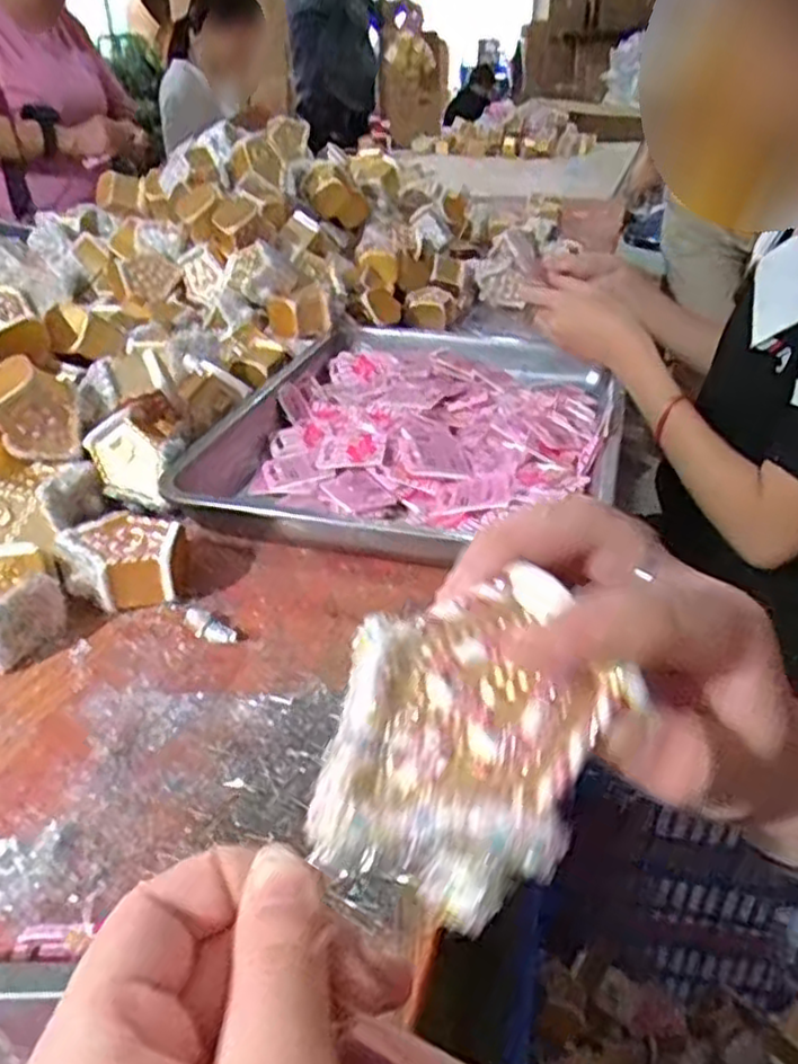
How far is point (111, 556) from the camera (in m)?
0.541
